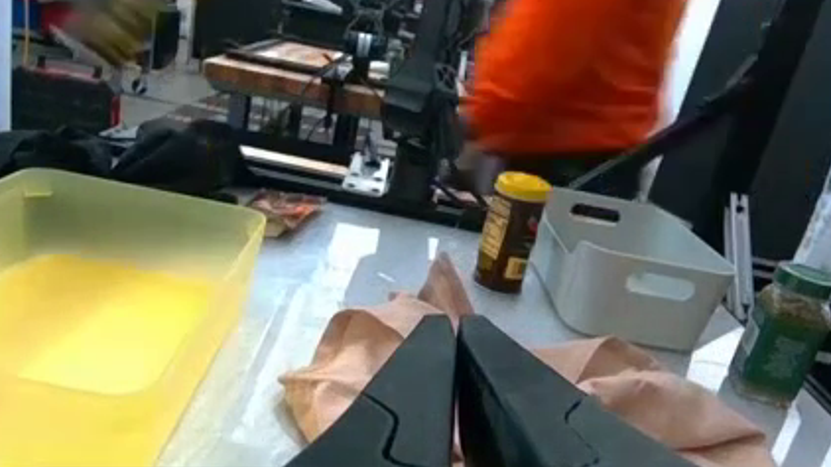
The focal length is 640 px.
**What is the longest measurement of the jar at 792,320? I need it in inches. Roughly is fine. Leave out the unit.**
4

